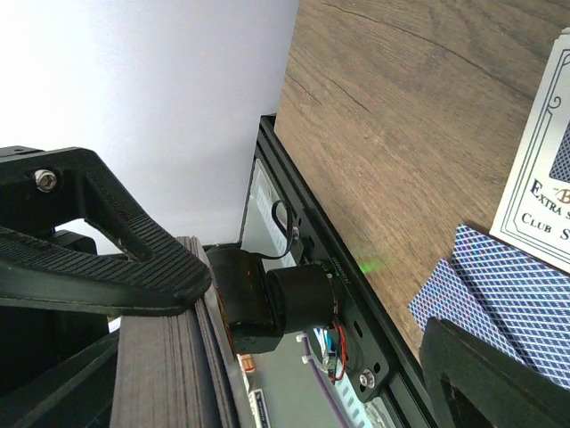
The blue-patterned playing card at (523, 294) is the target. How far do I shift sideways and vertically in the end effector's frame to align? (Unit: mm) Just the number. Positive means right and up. (119, -40)
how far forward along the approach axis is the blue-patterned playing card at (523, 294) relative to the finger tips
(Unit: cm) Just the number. 7.1
